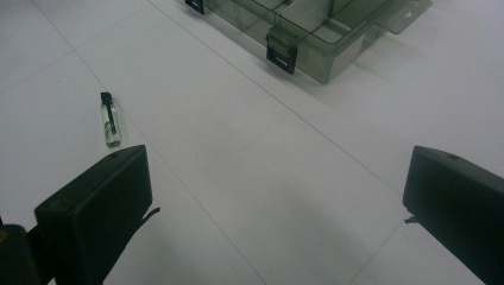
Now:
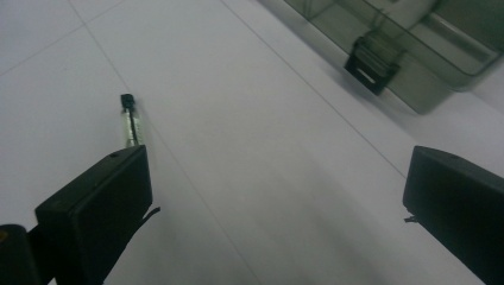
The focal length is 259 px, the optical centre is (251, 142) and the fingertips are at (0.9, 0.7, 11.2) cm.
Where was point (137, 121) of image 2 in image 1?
[114, 111]
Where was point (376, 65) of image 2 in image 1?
[281, 50]
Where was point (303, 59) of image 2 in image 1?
[239, 58]
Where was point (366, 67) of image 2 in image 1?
[278, 53]
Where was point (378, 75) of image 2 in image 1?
[286, 57]
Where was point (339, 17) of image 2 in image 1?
[261, 25]
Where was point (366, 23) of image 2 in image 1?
[270, 22]
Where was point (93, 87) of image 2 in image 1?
[80, 93]
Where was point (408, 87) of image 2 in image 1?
[308, 63]
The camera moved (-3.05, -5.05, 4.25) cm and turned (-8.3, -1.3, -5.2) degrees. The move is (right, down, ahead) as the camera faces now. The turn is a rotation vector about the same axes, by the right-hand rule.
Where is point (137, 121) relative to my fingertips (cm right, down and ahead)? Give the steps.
In image 1: (114, 111)
Lens distortion: small
Corrected for the turn = (114, 111) rotated by (8.3, 1.3, 5.2) degrees = (122, 60)
Disparity in y = 60 - 121 = -61 px
Pixels from centre = 60 - 142 = -82 px
Depth = (focal length × move down - pixels from centre × move ahead) / disparity = (259 × (-5.05) - (-82) × 4.25) / (-61) = (-1307.95 - (-348.5)) / (-61) = -959.45 / (-61) = 15.7 cm
Right of the camera = (x - centre x) × depth / focal length = (137 - 251) × 15.7 / 259 = -6.9 cm
Down from the camera = (y - centre y) × depth / focal length = (121 - 142) × 15.7 / 259 = -1.3 cm
Offset = (right, down, depth) - fingertips = (-6.9, -1.3, 15.7) - (0.9, 0.7, 11.2) = (-7.8, -2.0, 4.5) cm
Is that point where the fingertips would close? no
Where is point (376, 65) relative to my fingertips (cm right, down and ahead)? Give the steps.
In image 1: (281, 50)
Lens distortion: small
Corrected for the turn = (281, 50) rotated by (8.3, 1.3, 5.2) degrees = (300, 8)
Disparity in x = 300 - 376 = -76 px
Pixels from centre = 300 - 251 = 49 px
Depth = (focal length × move right - pixels from centre × move ahead) / disparity = (259 × (-3.05) - 49 × 4.25) / (-76) = (-789.95 - 208.25) / (-76) = -998.2 / (-76) = 13.1 cm
Right of the camera = (x - centre x) × depth / focal length = (376 - 251) × 13.1 / 259 = 6.3 cm
Down from the camera = (y - centre y) × depth / focal length = (65 - 142) × 13.1 / 259 = -3.9 cm
Offset = (right, down, depth) - fingertips = (6.3, -3.9, 13.1) - (0.9, 0.7, 11.2) = (5.4, -4.6, 1.9) cm
Is that point where the fingertips would close? no
